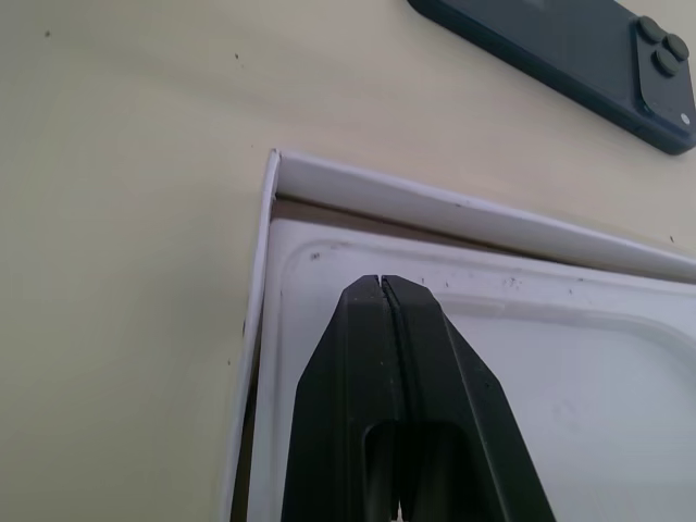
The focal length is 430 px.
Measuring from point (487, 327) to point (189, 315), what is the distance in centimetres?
8.5

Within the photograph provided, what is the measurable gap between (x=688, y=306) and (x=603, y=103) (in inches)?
3.90

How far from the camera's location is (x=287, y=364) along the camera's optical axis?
97mm

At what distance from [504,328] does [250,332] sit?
7.9 cm

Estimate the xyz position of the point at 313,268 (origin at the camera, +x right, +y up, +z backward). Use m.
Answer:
(-0.007, -0.002, -0.110)

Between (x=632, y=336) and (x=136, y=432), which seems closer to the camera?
(x=136, y=432)

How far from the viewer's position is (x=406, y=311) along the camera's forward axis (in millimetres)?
74

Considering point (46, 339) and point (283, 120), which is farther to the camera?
point (283, 120)

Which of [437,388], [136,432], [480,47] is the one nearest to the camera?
[437,388]

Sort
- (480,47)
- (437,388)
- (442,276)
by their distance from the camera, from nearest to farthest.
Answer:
(437,388), (442,276), (480,47)

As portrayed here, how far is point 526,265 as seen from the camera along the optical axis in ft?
0.454

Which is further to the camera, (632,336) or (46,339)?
(632,336)

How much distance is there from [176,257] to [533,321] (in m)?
0.108

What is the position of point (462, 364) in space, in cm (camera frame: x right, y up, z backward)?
(1.9, -1.6, -6.6)

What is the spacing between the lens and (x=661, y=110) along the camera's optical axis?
20.5cm

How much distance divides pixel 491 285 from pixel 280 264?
0.066 m

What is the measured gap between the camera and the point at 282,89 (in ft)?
0.454

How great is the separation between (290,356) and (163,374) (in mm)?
30

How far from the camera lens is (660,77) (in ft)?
0.703

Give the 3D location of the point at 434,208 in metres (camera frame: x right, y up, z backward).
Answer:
(0.026, 0.015, -0.123)

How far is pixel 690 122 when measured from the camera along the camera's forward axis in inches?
8.30

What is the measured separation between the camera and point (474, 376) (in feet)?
0.213

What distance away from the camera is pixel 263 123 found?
0.132 meters
